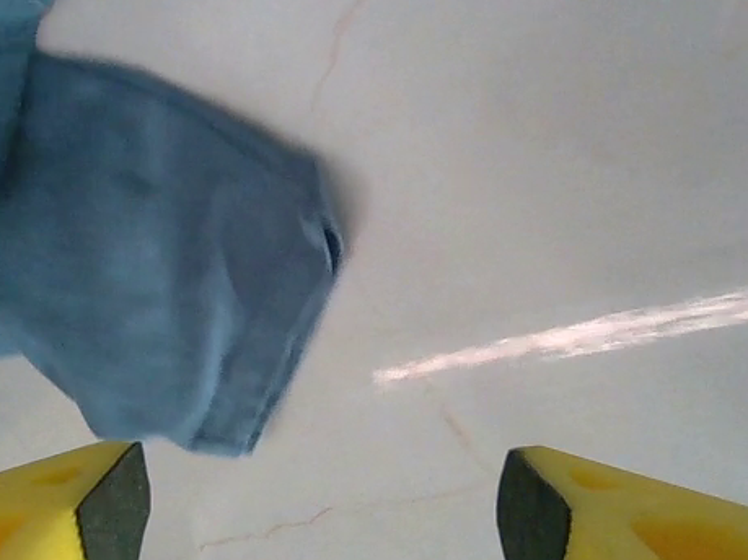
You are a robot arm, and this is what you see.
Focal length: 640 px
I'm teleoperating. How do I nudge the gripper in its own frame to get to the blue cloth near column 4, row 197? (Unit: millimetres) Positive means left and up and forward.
(124, -22, 160)
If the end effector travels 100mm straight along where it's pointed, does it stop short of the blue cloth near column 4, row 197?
Yes.
